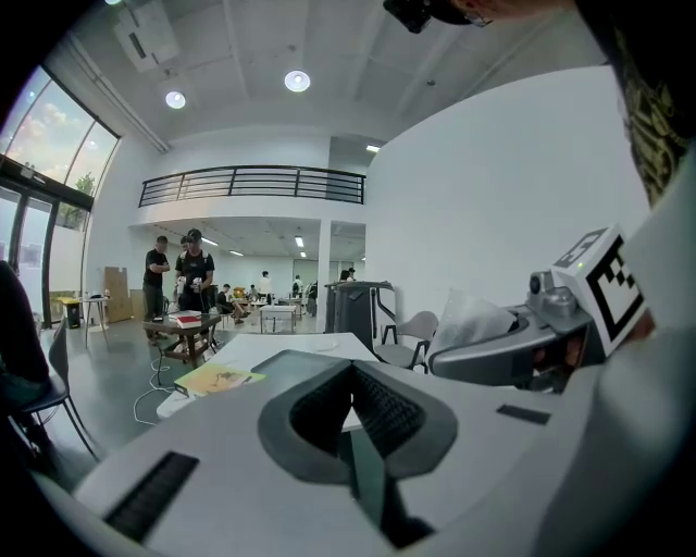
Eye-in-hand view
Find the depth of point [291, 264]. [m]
6.063 m
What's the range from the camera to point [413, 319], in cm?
157.6 cm
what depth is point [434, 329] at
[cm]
130.9 cm
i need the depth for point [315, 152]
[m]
3.437 m
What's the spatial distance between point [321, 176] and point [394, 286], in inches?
119.1 in
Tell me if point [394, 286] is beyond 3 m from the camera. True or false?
false
